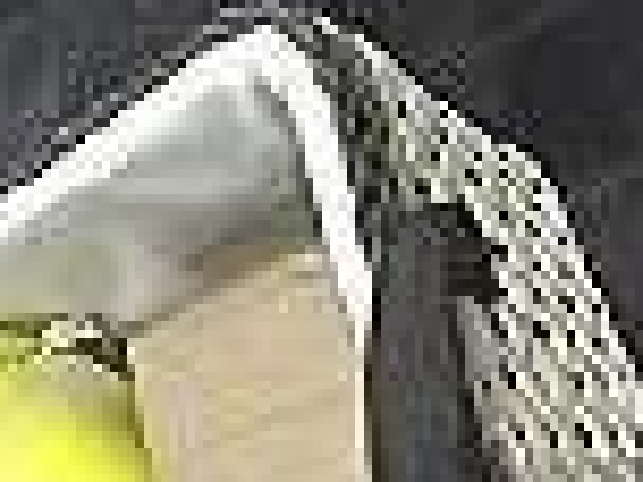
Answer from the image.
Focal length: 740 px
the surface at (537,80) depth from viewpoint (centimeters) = 96.9
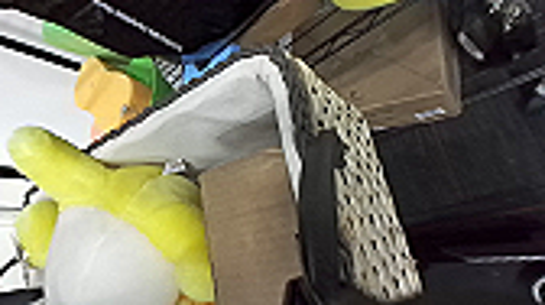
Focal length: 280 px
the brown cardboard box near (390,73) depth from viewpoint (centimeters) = 54.3
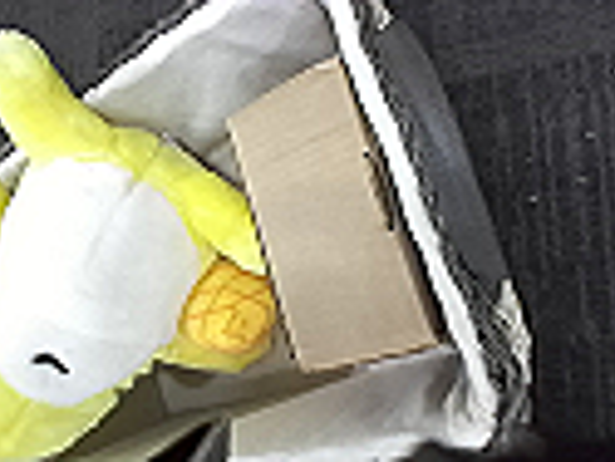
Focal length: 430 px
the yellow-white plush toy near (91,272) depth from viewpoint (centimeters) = 28.5
